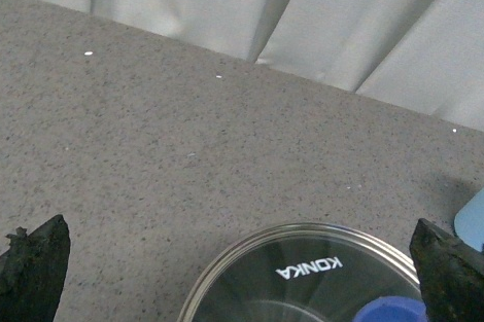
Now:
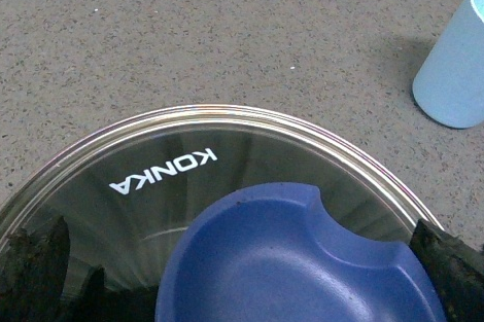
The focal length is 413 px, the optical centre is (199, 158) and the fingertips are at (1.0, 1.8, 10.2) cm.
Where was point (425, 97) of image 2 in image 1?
[464, 232]
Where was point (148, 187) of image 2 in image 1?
[301, 277]
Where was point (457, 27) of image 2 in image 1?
out of view
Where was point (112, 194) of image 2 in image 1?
[277, 277]
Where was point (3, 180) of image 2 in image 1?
[138, 234]
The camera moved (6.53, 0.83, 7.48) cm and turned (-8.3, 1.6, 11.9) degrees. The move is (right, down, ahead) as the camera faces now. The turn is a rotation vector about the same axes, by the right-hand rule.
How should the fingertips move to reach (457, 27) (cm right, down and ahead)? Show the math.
In image 1: out of view, so can't triangulate
Estimated depth ≈ 26.0 cm
Right of the camera ≈ 16.5 cm
Down from the camera ≈ -8.4 cm
From the fingertips = (right, down, depth) - fingertips = (16.5, -8.4, 26.0) - (1.0, 1.8, 10.2) = (15.5, -10.2, 15.8) cm
Would the fingertips close on that exact spot? no
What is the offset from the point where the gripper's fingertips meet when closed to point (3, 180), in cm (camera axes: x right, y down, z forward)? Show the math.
In image 1: (138, 234)
Lens distortion: small
Corrected for the turn = (138, 234) rotated by (8.3, -1.6, -11.9) degrees = (138, 186)
Shift in x = 138 - 3 = 135 px
Pixels from centre = 138 - 199 = -61 px
Depth = (focal length · move right - pixels from centre · move ahead) / shift = (413 · 6.53 - (-61) · 7.48) / 135 = (2696.89 - (-456.28)) / 135 = 3153.17 / 135 = 23.4 cm
Right of the camera = (x - centre x) · depth / focal length = (3 - 199) · 23.4 / 413 = -11.1 cm
Down from the camera = (y - centre y) · depth / focal length = (180 - 158) · 23.4 / 413 = 1.2 cm
From the fingertips = (right, down, depth) - fingertips = (-11.1, 1.2, 23.4) - (1.0, 1.8, 10.2) = (-12.1, -0.6, 13.2) cm
Would the fingertips close on that exact spot? no
